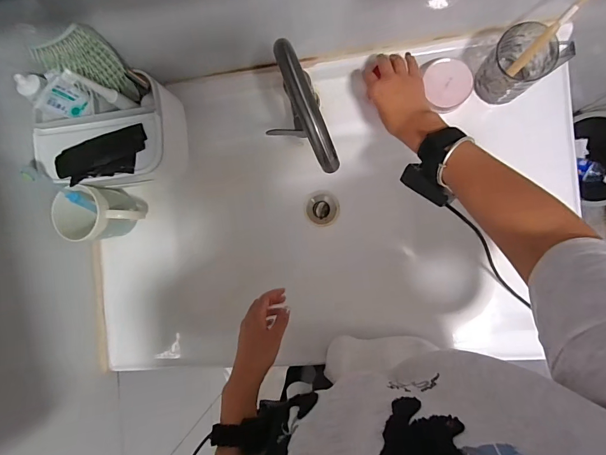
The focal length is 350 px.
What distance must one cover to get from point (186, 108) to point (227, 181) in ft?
0.455

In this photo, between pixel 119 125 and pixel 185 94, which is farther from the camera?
pixel 185 94

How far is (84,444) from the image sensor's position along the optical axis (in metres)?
0.608

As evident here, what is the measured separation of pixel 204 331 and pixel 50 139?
392 millimetres

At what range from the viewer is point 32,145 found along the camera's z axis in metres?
0.545

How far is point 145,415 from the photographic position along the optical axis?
2.522 feet

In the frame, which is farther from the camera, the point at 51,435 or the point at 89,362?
the point at 89,362

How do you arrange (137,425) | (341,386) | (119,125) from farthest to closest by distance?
(137,425) > (119,125) > (341,386)

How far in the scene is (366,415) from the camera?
0.290 m

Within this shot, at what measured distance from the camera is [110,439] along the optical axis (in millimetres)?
673

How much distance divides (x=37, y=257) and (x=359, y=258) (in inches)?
21.82

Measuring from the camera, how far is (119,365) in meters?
0.653

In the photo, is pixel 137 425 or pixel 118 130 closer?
pixel 118 130

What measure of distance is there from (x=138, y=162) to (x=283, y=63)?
276mm

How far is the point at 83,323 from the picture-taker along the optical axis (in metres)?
0.600

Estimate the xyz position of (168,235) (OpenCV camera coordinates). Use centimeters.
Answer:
(-23.5, 1.4, 61.7)

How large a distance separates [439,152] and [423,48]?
263mm

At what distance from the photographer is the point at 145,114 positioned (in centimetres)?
50.8

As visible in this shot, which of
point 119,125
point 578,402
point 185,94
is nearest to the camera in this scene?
point 578,402

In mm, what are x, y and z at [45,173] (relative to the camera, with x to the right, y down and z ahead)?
(-390, -81, 534)

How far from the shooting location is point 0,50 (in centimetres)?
48.3

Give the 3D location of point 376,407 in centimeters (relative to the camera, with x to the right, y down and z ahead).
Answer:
(6.2, 15.1, 29.7)

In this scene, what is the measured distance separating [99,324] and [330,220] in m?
0.471
